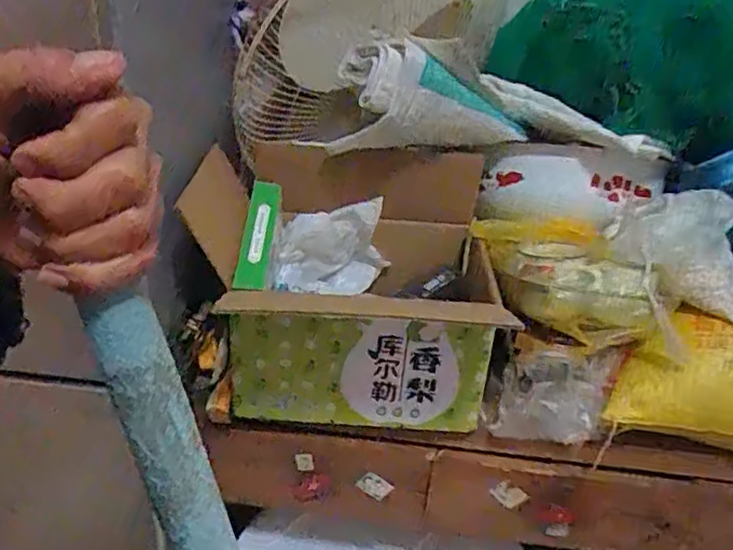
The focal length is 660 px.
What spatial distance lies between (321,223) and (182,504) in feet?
1.927

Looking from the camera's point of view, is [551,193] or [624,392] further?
[551,193]

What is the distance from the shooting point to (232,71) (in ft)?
2.820

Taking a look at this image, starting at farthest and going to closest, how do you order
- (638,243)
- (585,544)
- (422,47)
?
(585,544)
(638,243)
(422,47)

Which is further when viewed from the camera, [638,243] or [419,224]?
[419,224]

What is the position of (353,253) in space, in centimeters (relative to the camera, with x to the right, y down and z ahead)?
(-1.9, -2.9, 90.7)

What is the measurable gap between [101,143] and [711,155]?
0.833 metres

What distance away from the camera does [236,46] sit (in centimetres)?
84.7

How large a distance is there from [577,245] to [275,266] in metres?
0.391

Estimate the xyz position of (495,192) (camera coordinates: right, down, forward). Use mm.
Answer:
(181, -116, 935)

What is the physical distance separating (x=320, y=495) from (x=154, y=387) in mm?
668

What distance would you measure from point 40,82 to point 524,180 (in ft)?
2.441

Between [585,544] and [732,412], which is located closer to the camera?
[732,412]

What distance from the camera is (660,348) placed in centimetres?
79.7

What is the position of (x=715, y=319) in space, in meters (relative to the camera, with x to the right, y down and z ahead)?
(0.419, 0.054, 0.811)

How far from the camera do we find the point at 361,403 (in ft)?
2.659

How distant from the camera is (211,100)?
35.42 inches

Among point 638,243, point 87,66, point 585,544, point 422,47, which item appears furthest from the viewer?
point 585,544

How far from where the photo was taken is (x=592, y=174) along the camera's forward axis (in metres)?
0.887

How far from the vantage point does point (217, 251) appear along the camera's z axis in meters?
0.719

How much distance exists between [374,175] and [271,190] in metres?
0.140

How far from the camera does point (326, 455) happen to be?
0.860 meters

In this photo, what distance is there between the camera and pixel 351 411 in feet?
2.679
